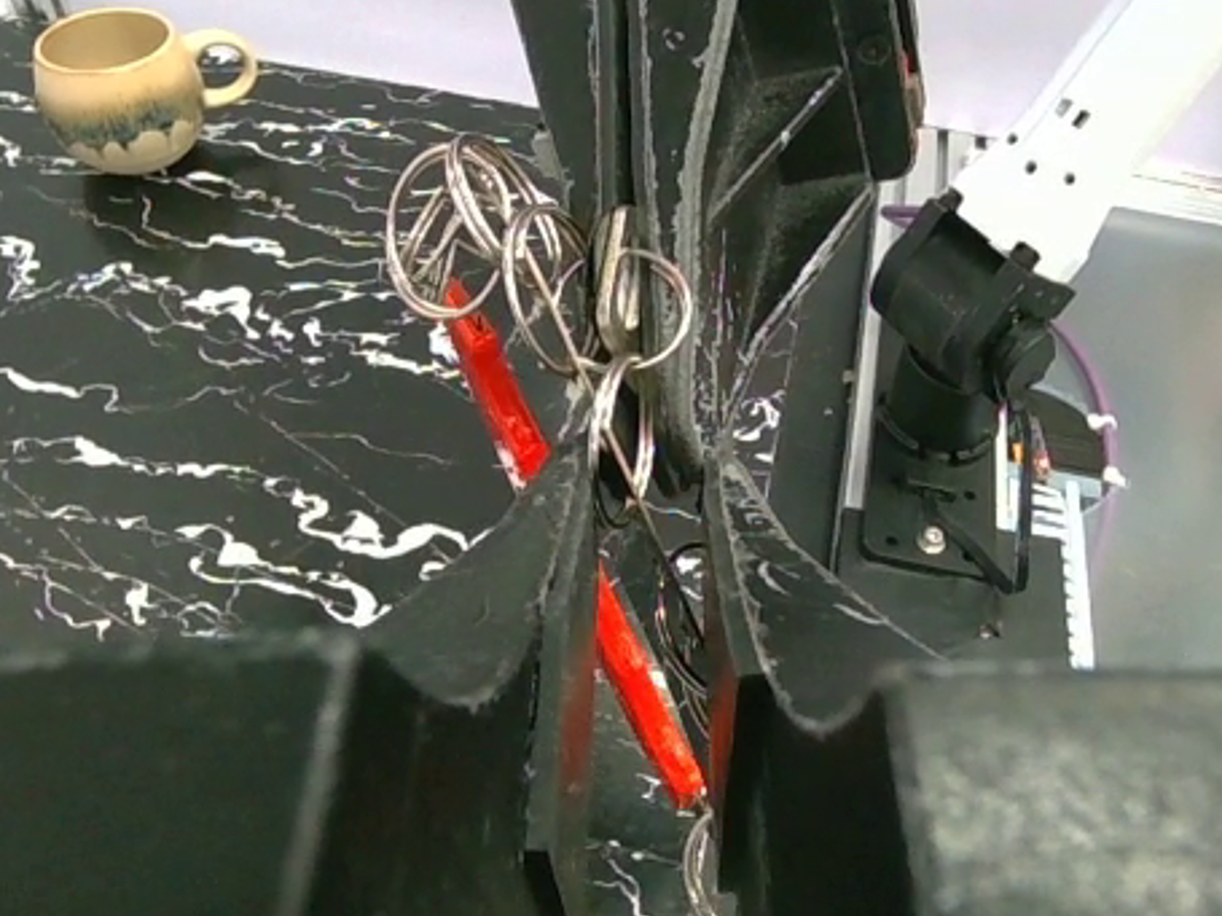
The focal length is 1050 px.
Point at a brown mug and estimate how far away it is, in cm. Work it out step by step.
Position in the image: (122, 95)
Endpoints: (145, 12), (145, 173)
Size in pixels = 173 − 12 = 161 px
Actual size ≈ 10.9 cm
Distance from the camera = focal length × actual size / size in pixels = 1050 × 10.9 / 161 = 71.1 cm
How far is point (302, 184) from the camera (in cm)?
72.6
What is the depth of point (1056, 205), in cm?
47.5
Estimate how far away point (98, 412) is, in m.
0.577
